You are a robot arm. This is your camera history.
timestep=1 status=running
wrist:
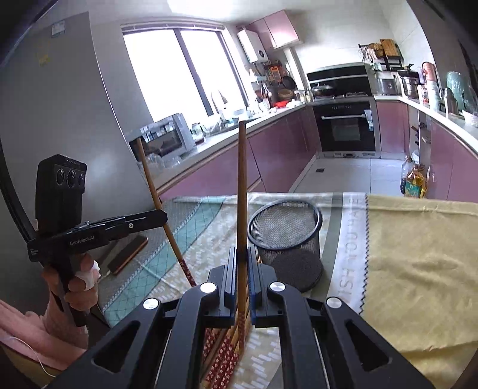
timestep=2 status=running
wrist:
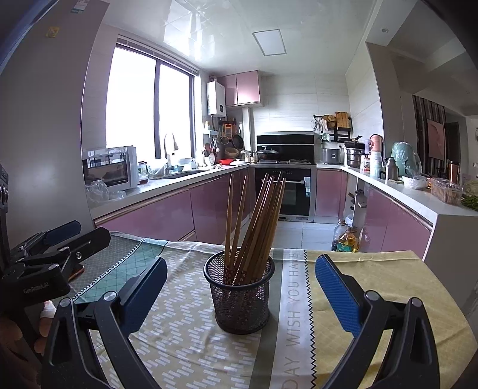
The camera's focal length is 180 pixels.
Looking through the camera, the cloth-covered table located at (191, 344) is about 7.6 inches away.
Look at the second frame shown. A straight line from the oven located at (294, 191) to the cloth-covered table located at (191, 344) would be 92.6 inches long.
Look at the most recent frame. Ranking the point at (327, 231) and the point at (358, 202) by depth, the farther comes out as the point at (327, 231).
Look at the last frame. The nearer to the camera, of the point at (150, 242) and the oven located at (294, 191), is the point at (150, 242).
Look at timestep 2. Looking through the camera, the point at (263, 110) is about 106.0 inches away.
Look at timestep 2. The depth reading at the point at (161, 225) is 38.8 inches.
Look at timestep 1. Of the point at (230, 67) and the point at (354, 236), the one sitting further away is the point at (230, 67).
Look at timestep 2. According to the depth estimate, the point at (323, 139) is 96.7 inches from the camera.
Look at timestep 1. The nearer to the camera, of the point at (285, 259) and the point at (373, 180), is the point at (285, 259).
